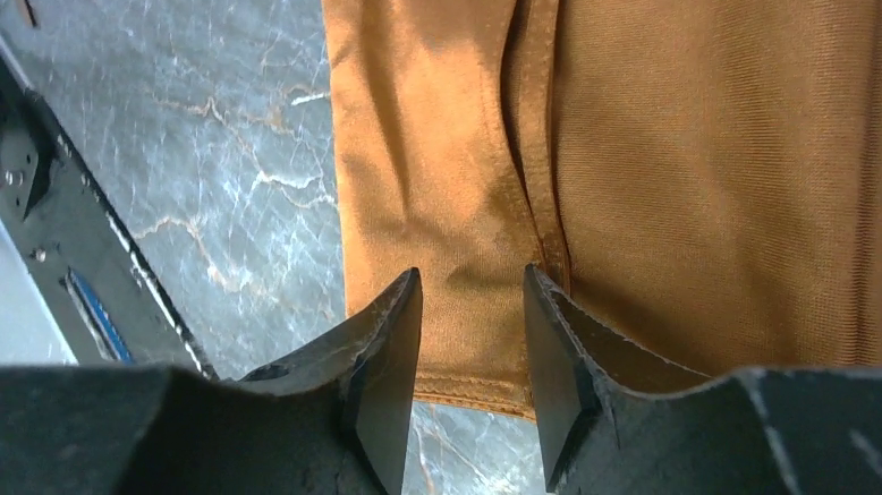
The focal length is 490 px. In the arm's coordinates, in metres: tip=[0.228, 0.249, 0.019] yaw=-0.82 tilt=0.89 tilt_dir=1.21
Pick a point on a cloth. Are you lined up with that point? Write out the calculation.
Cloth: at (616, 109)
Where the gripper would land if it went straight down: (485, 274)
Gap right in the picture ≈ 0.039 m
Gap up in the picture ≈ 0.049 m
Picture right, in the arm's axes = (cos(yaw), sin(yaw)) = (cos(-0.82), sin(-0.82)) = (0.682, -0.731)
Picture up, in the arm's axes = (-sin(yaw), cos(yaw)) = (0.731, 0.682)
Move = gap right × picture right + gap up × picture up = 0.039 × (0.682, -0.731) + 0.049 × (0.731, 0.682) = (0.062, 0.005) m
Target = tip + move = (0.228, 0.249) + (0.062, 0.005) = (0.290, 0.254) m
Distance to move = √(0.062² + 0.005²) = 0.062 m
Lined up (within 0.02 m)? 0.062 ≥ 0.02, so no
